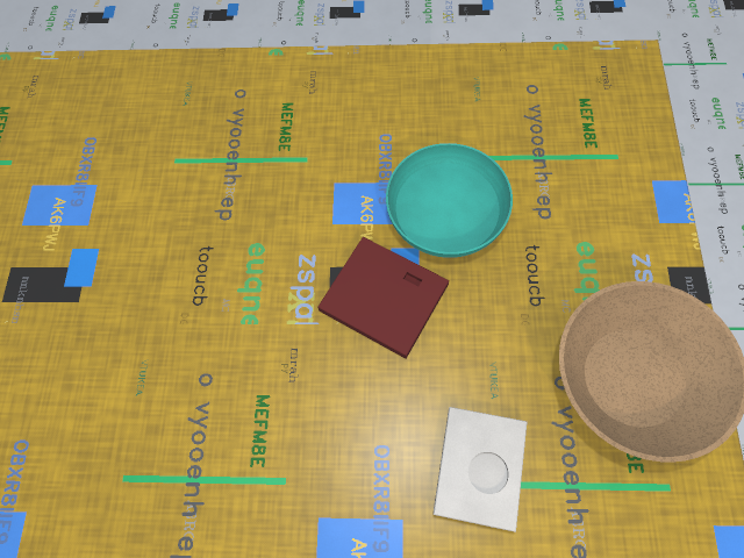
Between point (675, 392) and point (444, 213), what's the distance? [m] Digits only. 0.20
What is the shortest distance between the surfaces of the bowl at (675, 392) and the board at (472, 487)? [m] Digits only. 0.03
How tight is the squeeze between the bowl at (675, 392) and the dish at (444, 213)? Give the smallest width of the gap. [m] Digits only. 0.07
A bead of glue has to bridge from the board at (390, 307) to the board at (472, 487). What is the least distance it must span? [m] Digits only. 0.04
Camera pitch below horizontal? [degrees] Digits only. 68
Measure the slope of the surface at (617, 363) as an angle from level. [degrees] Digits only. 0
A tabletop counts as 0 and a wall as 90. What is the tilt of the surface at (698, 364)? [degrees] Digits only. 51
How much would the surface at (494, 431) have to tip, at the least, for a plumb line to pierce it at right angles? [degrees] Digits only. 0
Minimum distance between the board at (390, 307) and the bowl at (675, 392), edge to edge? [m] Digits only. 0.09
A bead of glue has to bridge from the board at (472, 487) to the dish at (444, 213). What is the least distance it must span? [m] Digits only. 0.10
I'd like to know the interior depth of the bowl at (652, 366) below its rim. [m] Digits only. 0.03
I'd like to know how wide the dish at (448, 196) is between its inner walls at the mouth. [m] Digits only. 0.09
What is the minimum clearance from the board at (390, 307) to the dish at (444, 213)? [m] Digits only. 0.01
